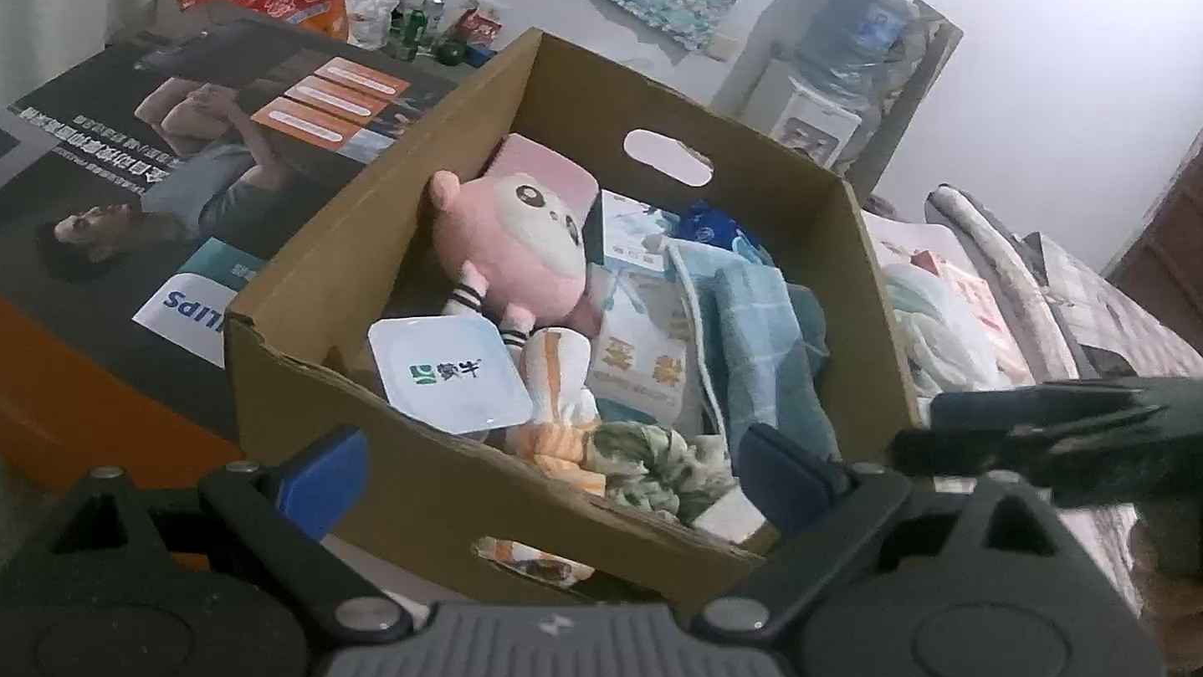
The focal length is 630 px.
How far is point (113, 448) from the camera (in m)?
0.307
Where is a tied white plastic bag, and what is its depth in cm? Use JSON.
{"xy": [949, 351], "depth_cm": 35.8}
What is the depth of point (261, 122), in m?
0.522
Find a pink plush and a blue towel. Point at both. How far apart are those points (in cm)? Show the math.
Pink plush: pixel (507, 238), depth ≈ 32.2 cm
Blue towel: pixel (758, 325), depth ≈ 33.3 cm
Difference in the image plane ≈ 14.4 cm
Depth difference = 33.3 - 32.2 = 1.1 cm
Total distance = √(difference in the image plane² + depth difference²) = √(14.4² + 1.1²) = 14.4 cm
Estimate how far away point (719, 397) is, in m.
0.320
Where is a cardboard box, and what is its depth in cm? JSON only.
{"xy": [298, 325], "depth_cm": 21.7}
